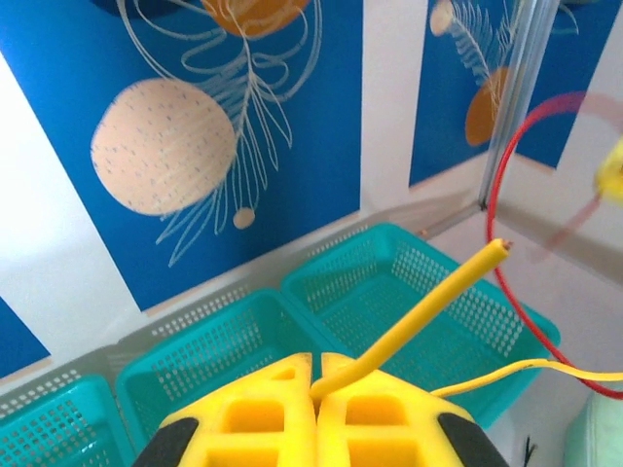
Query: For this image, determine the depth of the surface at [54, 442]. Give it in centimetres.
Result: approximately 51.2cm
Query: Can you measure the surface at [304, 154] to the surface at [341, 233] (centimetres)?
Result: approximately 20.2cm
Query: distance from camera to the surface at [537, 118] (centimetres)?
Result: approximately 79.1cm
